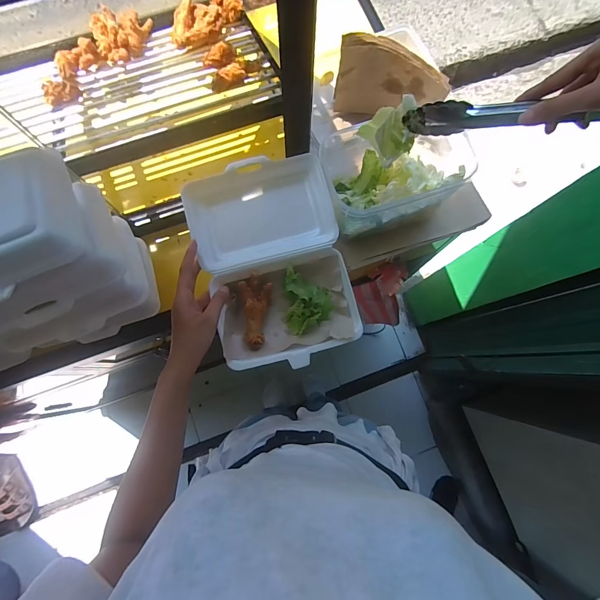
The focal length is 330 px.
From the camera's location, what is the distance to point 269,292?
1.487 feet

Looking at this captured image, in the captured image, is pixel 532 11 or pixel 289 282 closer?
pixel 289 282

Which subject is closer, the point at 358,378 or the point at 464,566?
the point at 464,566

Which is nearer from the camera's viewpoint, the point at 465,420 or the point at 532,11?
the point at 465,420

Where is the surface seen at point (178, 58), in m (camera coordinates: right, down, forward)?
(-0.201, -0.402, 0.549)

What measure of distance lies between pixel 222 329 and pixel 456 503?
1.297m

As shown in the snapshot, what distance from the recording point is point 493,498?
43.24 inches

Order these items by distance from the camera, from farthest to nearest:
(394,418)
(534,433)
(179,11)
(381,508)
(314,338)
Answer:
(394,418) → (534,433) → (179,11) → (314,338) → (381,508)

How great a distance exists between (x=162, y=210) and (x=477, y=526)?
145.1 cm

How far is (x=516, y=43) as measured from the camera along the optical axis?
5.547 ft

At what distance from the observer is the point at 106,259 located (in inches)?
13.68

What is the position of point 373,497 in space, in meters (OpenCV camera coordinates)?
(0.051, 0.139, 0.232)

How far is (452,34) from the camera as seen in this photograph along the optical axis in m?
1.681

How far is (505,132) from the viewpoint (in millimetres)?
1533

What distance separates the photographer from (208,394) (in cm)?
130.5

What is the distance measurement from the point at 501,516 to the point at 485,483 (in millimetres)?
101

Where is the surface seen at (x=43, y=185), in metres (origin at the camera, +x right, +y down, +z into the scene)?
(-0.218, -0.098, 0.282)

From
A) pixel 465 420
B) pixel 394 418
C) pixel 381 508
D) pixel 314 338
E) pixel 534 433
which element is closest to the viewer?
pixel 381 508

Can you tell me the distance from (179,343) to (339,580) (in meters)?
0.285

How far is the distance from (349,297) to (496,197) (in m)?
1.601

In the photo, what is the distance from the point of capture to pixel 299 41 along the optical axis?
0.330 meters

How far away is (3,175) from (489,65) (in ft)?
7.122

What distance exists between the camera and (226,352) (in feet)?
1.369
